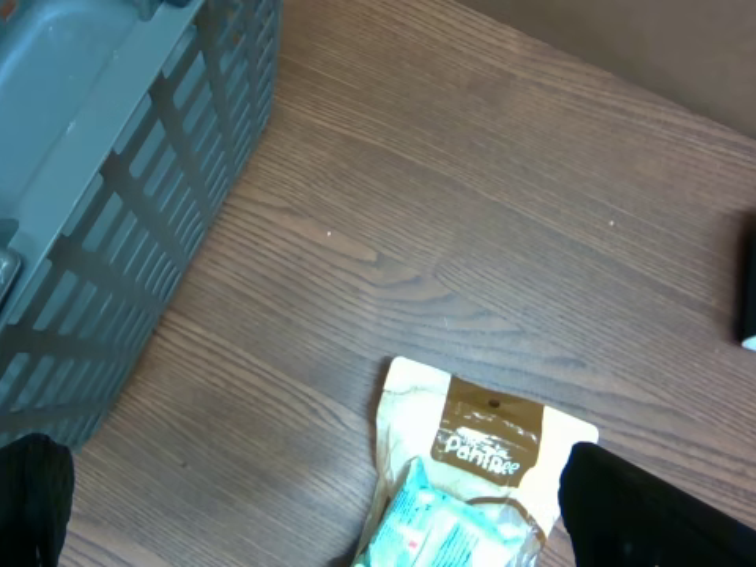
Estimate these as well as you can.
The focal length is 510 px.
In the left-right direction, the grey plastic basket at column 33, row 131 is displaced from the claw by nine inches to the left.
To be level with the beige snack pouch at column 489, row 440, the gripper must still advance eight inches.
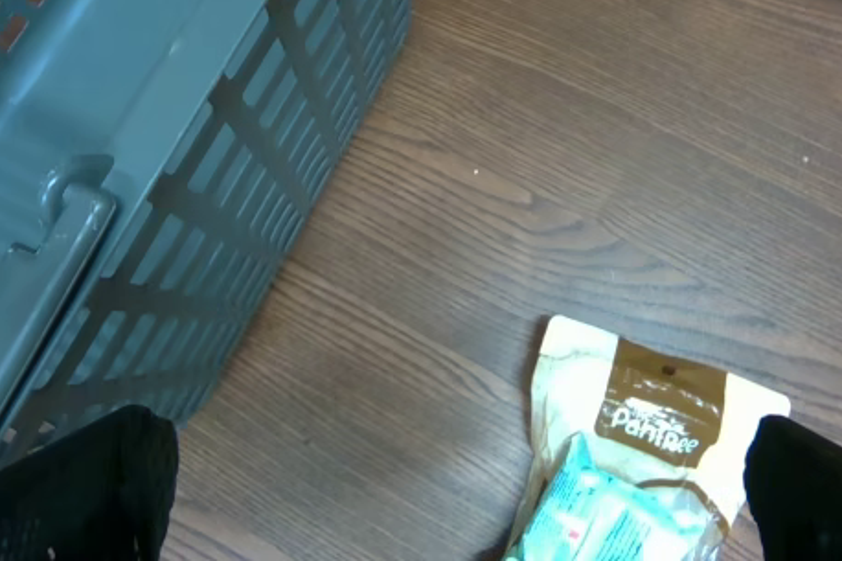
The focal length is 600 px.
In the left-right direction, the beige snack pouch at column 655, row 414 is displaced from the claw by five inches to the right.
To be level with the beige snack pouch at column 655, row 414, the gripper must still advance eight inches.
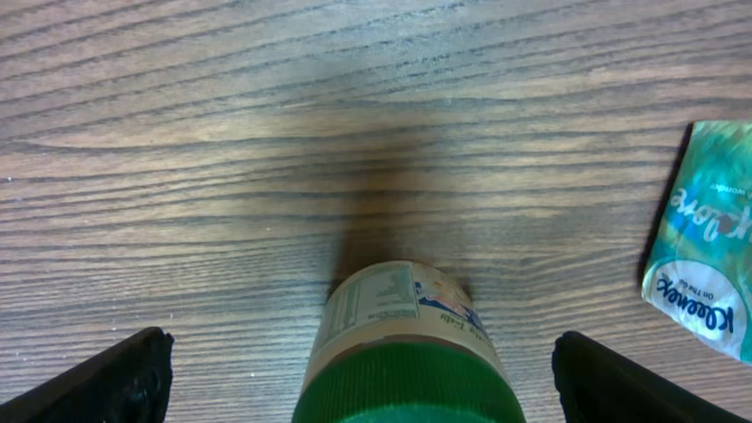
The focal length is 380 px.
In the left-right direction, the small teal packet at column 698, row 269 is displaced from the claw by five inches to the right.
